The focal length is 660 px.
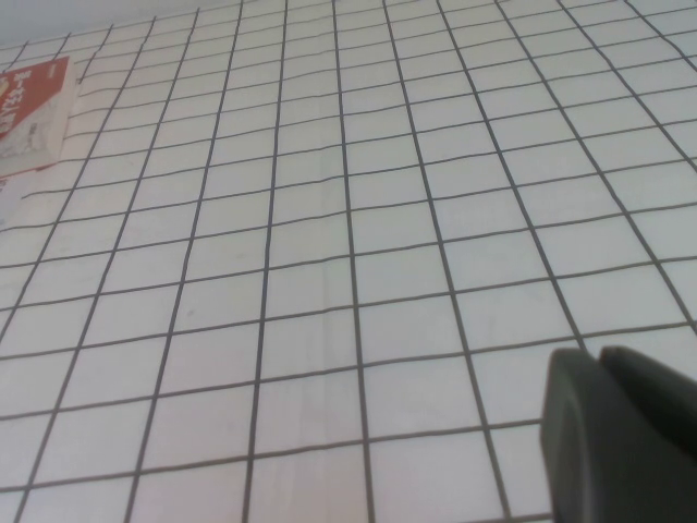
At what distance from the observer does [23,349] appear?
0.35m

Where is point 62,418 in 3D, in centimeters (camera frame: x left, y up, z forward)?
(12.8, -6.9, 30.6)

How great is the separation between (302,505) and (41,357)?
17.1 cm

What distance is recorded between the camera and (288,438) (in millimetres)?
275

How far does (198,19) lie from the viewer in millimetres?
670

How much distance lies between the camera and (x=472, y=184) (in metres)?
0.38

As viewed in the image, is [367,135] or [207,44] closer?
[367,135]

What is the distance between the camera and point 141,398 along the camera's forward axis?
1.006 ft

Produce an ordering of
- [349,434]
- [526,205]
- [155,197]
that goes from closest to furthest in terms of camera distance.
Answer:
1. [349,434]
2. [526,205]
3. [155,197]

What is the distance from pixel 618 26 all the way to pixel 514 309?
1.016ft

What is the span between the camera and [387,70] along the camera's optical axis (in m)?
0.51

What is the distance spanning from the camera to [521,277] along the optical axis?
320 mm

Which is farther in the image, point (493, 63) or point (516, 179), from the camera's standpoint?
point (493, 63)

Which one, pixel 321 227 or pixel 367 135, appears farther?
pixel 367 135

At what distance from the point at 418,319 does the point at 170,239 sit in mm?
170

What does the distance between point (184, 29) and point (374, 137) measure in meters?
0.31

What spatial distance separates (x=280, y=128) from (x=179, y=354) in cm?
21.3

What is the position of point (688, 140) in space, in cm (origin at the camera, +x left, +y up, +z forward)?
(-20.0, 7.4, 38.1)

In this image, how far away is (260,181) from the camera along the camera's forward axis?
1.408 feet

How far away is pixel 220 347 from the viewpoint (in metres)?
0.32

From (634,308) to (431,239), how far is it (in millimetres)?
107

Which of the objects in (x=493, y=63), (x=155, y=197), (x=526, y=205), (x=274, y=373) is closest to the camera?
(x=274, y=373)

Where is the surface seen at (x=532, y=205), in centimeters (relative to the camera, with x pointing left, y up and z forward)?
(-10.5, 3.5, 36.0)
